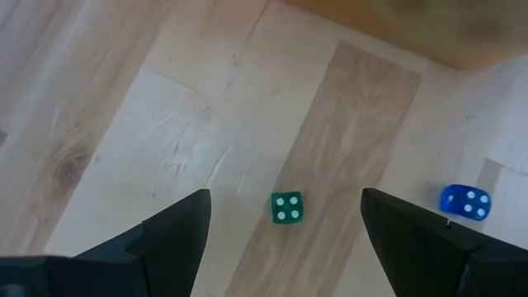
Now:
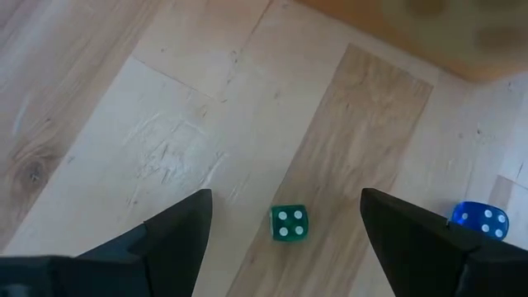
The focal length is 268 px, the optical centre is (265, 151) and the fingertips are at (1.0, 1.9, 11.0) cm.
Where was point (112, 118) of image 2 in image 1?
[130, 121]
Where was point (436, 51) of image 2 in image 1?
[423, 44]
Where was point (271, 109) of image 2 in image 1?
[267, 106]
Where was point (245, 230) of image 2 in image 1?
[249, 215]
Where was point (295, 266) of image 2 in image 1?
[295, 245]
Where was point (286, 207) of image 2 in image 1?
[284, 194]
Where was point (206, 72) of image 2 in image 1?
[209, 76]
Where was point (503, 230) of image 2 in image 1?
[485, 209]
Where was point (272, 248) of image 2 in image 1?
[274, 230]
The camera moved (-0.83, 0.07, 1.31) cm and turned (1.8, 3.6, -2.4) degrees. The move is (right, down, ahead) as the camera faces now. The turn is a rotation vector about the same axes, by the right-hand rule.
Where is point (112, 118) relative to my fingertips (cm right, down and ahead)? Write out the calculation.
In image 1: (130, 121)
Lens distortion: small
Without the rotation = (130, 121) rotated by (-1.8, -3.6, 2.4) degrees = (110, 122)
Parallax in y = 122 − 118 = 4 px, too small to triangulate
Depth by eye ≈ 11.6 cm
Right of the camera = (x − centre x) × depth / focal length = (112 − 265) × 11.6 / 268 = -6.6 cm
Down from the camera = (y − centre y) × depth / focal length = (118 − 151) × 11.6 / 268 = -1.4 cm
Offset = (right, down, depth) − fingertips = (-6.6, -1.4, 11.6) − (1.0, 1.9, 11.0) = (-7.6, -3.3, 0.6) cm
Would closing now pinch that exact spot? no
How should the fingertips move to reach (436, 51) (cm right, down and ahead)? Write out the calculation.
In image 1: (423, 44)
Lens distortion: small
Without the rotation = (423, 44) rotated by (-1.8, -3.6, 2.4) degrees = (403, 63)
Parallax in x = 403 − 436 = -33 px
Pixels from centre = 403 − 265 = 138 px
Depth = (focal length × move right − pixels from centre × move ahead) / parallax = (268 × (-0.83) − 138 × 1.31) / (-33) = (-222.44 − 180.78) / (-33) = -403.22 / (-33) = 12.2 cm
Right of the camera = (x − centre x) × depth / focal length = (436 − 265) × 12.2 / 268 = 7.8 cm
Down from the camera = (y − centre y) × depth / focal length = (51 − 151) × 12.2 / 268 = -4.6 cm
Offset = (right, down, depth) − fingertips = (7.8, -4.6, 12.2) − (1.0, 1.9, 11.0) = (6.8, -6.5, 1.2) cm
Would closing now pinch that exact spot? no
